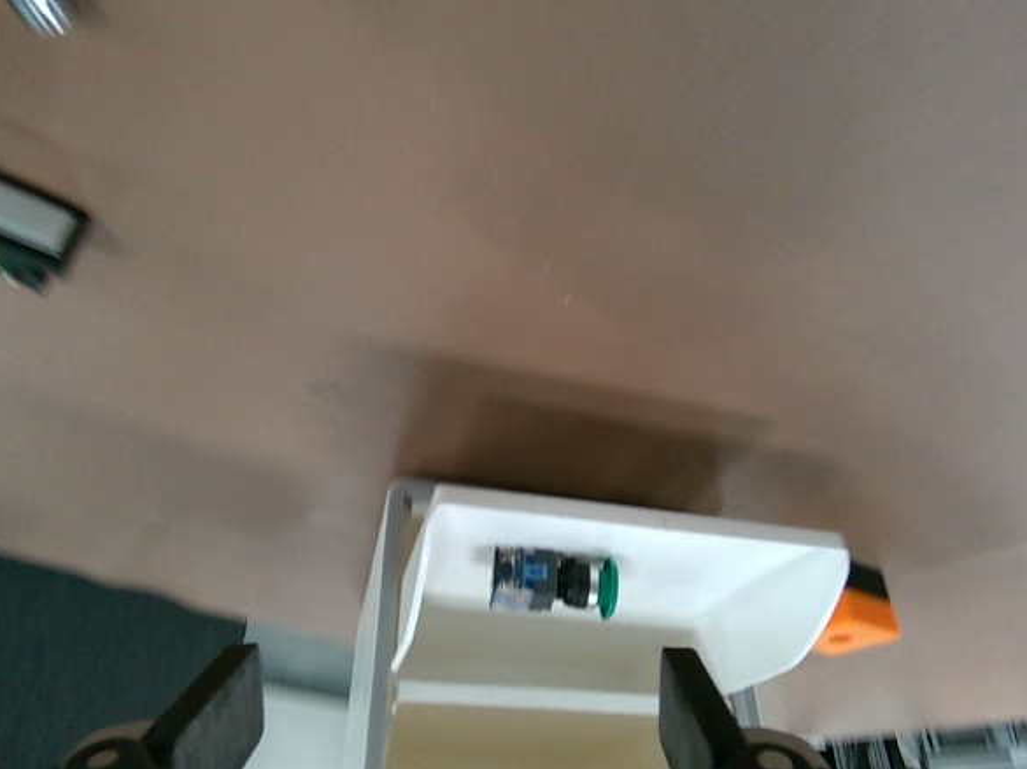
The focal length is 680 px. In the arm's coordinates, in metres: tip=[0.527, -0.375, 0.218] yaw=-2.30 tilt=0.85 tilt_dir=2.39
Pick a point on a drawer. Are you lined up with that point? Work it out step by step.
Drawer: at (708, 578)
Going straight down, the gripper lands at: (490, 165)
Offset right in the image: about 0.171 m
Offset up in the image: about -0.349 m
Image right, in the arm's axes = (cos(yaw), sin(yaw)) = (cos(-2.30), sin(-2.30)) = (-0.666, -0.746)
Image up, in the arm's axes = (-sin(yaw), cos(yaw)) = (0.746, -0.666)
Move = offset right * image right + offset up * image up = 0.171 * (-0.666, -0.746) + (-0.349) * (0.746, -0.666) = (-0.374, 0.105) m
Goal = tip + move = (0.527, -0.375) + (-0.374, 0.105) = (0.153, -0.270) m
Distance to move = sqrt((-0.374)^2 + 0.105^2) = 0.388 m
Lined up (within 0.02 m)? 0.388 >= 0.02, so no
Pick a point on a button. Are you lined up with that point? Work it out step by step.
Button: at (554, 584)
Going straight down, the gripper lands at: (490, 165)
Offset right in the image: about 0.041 m
Offset up in the image: about -0.285 m
Image right, in the arm's axes = (cos(yaw), sin(yaw)) = (cos(-2.30), sin(-2.30)) = (-0.666, -0.746)
Image up, in the arm's axes = (-sin(yaw), cos(yaw)) = (0.746, -0.666)
Move = offset right * image right + offset up * image up = 0.041 * (-0.666, -0.746) + (-0.285) * (0.746, -0.666) = (-0.240, 0.159) m
Goal = tip + move = (0.527, -0.375) + (-0.240, 0.159) = (0.287, -0.216) m
Distance to move = sqrt((-0.240)^2 + 0.159^2) = 0.288 m
Lined up (within 0.02 m)? 0.288 >= 0.02, so no
